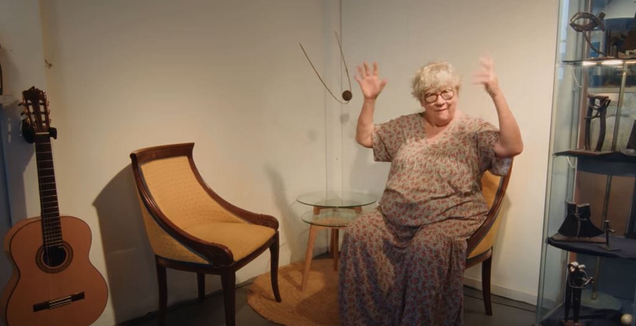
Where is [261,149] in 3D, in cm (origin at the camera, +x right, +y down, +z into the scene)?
(-36, -9, 317)

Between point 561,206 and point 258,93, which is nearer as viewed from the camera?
point 561,206

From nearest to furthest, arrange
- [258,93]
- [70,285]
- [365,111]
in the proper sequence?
[70,285] < [365,111] < [258,93]

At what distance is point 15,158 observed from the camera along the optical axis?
2149 millimetres

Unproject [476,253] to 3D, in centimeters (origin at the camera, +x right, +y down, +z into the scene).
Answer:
(77, 44, 230)

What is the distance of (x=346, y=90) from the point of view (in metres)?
3.55

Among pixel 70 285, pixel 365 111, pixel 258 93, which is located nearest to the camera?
pixel 70 285

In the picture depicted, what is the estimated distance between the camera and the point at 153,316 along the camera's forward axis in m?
2.65

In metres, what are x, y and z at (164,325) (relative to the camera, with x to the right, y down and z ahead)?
(-0.78, 0.83, 2.48)

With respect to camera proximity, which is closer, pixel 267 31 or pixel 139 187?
pixel 139 187

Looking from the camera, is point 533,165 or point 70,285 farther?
point 533,165

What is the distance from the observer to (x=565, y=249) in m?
2.17

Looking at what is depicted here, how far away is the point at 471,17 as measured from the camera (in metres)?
2.78

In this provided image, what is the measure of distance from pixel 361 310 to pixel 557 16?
1748 millimetres

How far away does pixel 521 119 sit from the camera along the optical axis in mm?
2616

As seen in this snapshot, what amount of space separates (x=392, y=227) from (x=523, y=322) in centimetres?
88

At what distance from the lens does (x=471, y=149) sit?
7.54ft

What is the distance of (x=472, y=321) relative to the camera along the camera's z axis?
2486mm

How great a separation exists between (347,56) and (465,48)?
968 mm

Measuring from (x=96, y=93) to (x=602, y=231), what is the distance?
2.46 metres

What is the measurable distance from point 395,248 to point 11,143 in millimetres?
1745

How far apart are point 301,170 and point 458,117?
1.35 meters

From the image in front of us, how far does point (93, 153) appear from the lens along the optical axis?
2.42 metres
